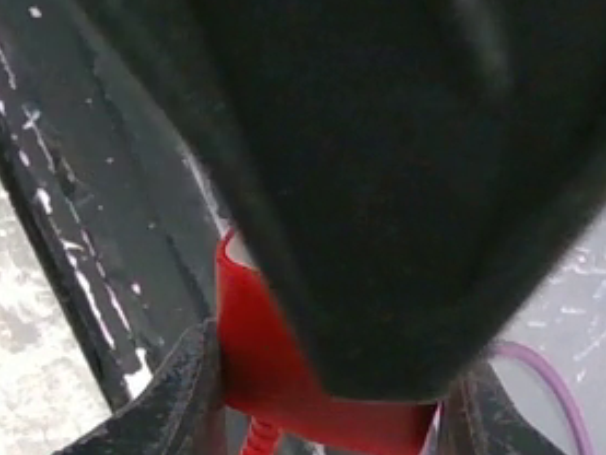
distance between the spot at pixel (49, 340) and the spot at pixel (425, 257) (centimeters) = 33.8
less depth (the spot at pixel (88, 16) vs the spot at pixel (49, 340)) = spot at pixel (88, 16)
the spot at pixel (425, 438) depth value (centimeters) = 13.4
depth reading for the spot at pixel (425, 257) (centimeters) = 7.0
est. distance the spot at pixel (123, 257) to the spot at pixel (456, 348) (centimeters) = 33.4
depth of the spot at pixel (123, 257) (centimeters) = 39.9
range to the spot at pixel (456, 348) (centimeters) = 7.6
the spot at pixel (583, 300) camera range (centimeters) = 48.0
